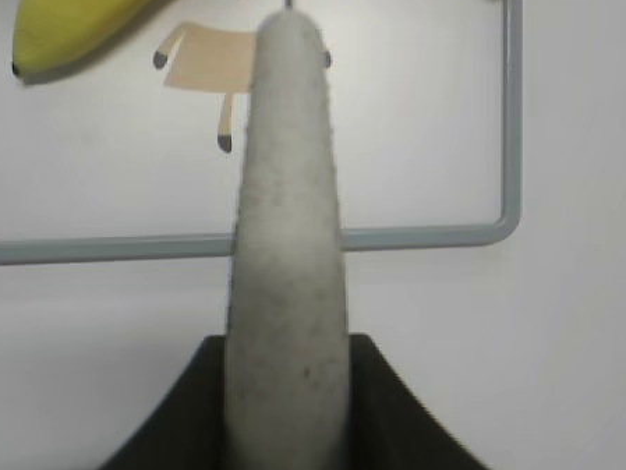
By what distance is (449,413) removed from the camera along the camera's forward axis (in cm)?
29.1

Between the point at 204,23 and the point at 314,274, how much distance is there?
0.20 meters

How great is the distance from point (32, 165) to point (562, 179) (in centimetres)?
21.2

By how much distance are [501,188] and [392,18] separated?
8.0 cm

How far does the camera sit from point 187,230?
268 mm

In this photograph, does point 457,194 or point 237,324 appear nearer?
point 237,324

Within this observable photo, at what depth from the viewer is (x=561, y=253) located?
29.1 centimetres

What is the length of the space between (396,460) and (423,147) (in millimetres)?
208

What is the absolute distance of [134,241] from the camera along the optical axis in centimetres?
26.6

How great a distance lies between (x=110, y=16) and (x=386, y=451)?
0.656 feet

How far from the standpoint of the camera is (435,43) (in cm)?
27.2

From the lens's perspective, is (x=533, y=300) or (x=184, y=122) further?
(x=533, y=300)

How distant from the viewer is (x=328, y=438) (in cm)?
8.7

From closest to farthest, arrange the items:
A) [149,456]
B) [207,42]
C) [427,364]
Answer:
[149,456] → [207,42] → [427,364]

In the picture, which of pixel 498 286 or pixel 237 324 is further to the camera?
pixel 498 286

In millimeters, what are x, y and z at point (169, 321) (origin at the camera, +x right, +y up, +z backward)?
(-58, -35, -275)

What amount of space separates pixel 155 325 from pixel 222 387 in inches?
7.28

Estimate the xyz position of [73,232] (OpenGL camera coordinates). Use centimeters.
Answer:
(-9.3, 0.1, -26.3)

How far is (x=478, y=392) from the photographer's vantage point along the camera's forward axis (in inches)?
11.49

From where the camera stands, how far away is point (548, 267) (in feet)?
0.95

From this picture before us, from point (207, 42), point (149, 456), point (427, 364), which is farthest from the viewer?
point (427, 364)

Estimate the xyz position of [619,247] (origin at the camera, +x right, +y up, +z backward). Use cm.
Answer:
(12.9, -0.5, -29.3)

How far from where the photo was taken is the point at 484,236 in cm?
27.9
